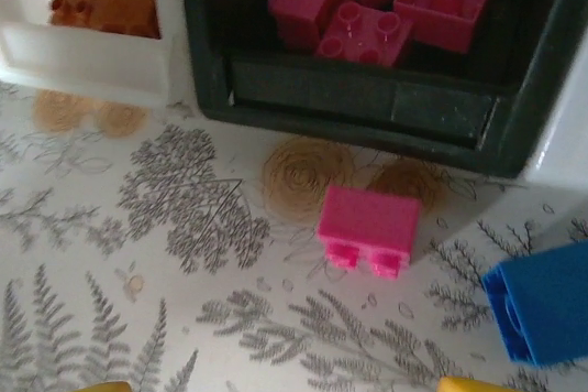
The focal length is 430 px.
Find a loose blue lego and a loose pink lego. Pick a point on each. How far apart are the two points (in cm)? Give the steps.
Loose blue lego: pixel (563, 296), depth ≈ 12.3 cm
Loose pink lego: pixel (368, 228), depth ≈ 14.2 cm
Offset across the image ≈ 5.6 cm
Depth offset = 14.2 - 12.3 = 1.9 cm
Total distance = √(offset across the image² + depth offset²) = √(5.6² + 1.9²) = 5.9 cm
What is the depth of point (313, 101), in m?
0.150
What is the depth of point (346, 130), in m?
0.151
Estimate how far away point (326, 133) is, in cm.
15.5
